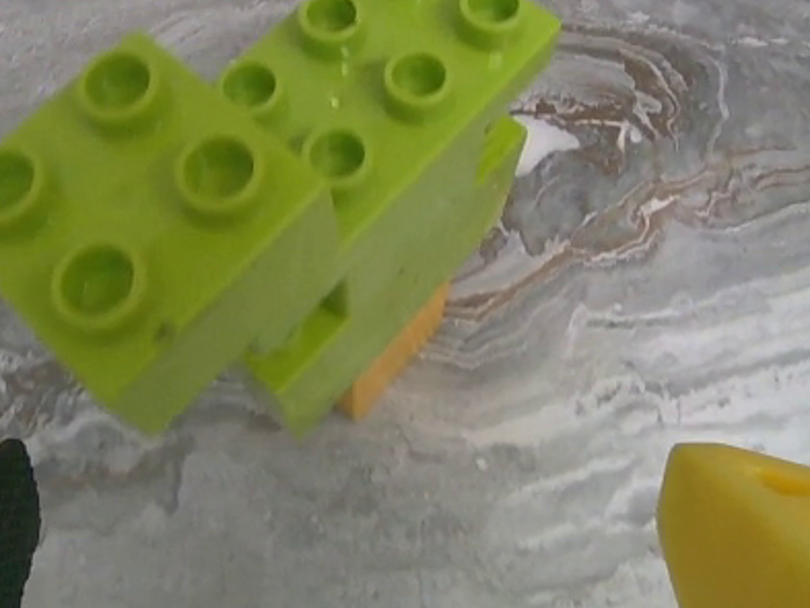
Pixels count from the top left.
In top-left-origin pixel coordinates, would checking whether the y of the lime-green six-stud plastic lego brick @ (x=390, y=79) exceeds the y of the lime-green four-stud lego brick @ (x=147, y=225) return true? No
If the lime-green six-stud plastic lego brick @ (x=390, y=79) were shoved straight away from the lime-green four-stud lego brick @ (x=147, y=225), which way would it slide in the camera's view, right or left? Right
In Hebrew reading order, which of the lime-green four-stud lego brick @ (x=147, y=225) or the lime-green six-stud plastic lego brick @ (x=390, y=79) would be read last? The lime-green four-stud lego brick
